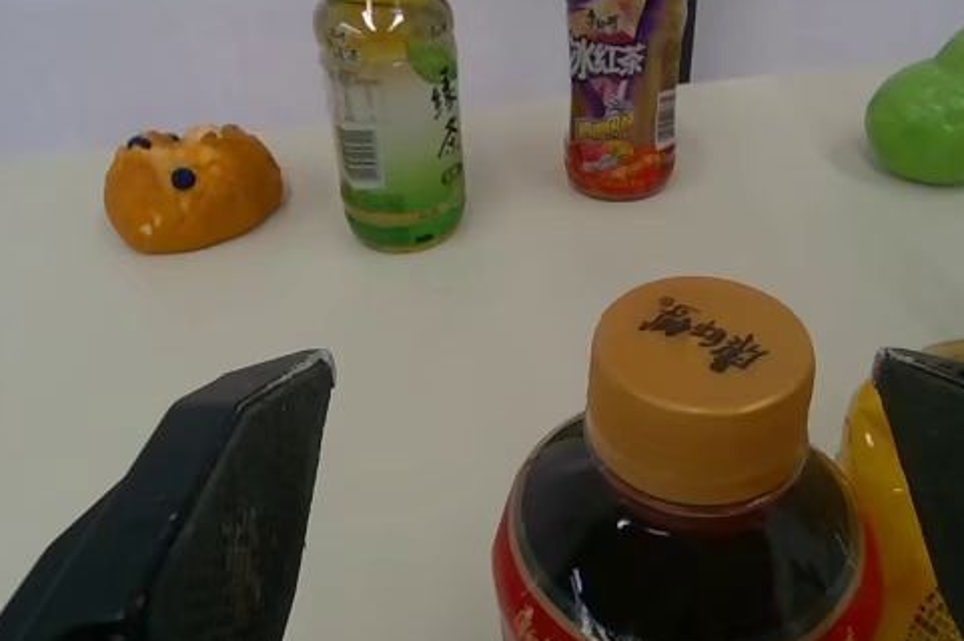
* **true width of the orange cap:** 2.8 cm.
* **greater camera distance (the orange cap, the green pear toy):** The green pear toy.
